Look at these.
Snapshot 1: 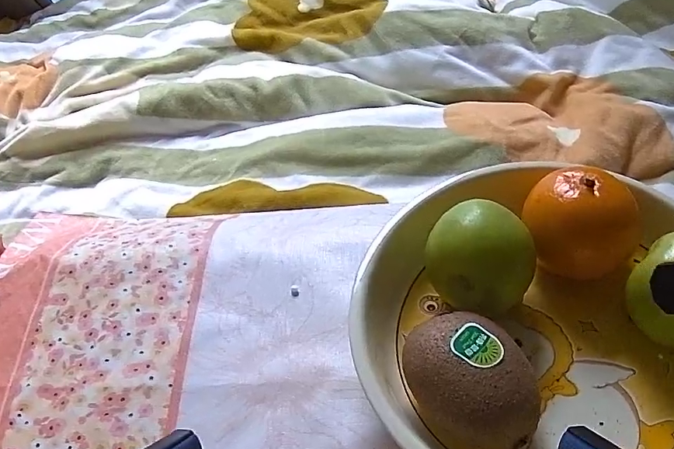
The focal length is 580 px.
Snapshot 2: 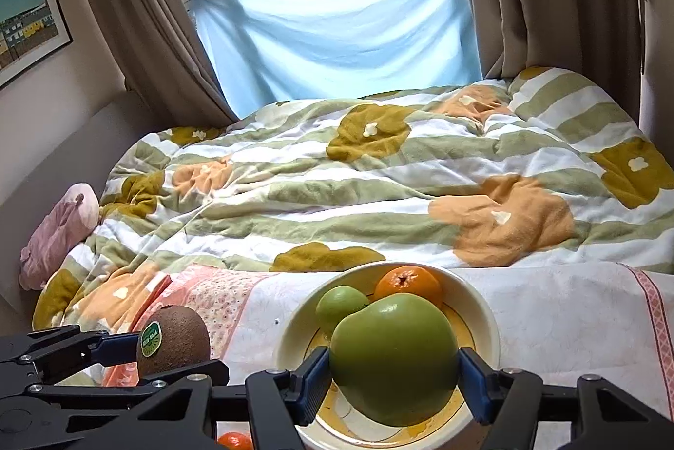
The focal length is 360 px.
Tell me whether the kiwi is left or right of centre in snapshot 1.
right
